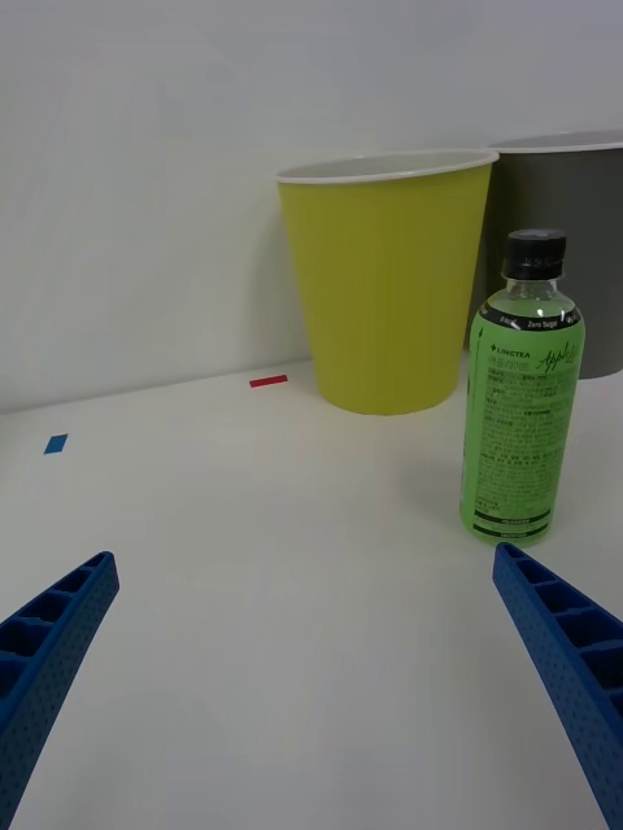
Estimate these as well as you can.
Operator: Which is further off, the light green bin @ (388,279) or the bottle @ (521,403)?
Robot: The light green bin
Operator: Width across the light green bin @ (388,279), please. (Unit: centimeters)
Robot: Roughly 16.8 centimeters
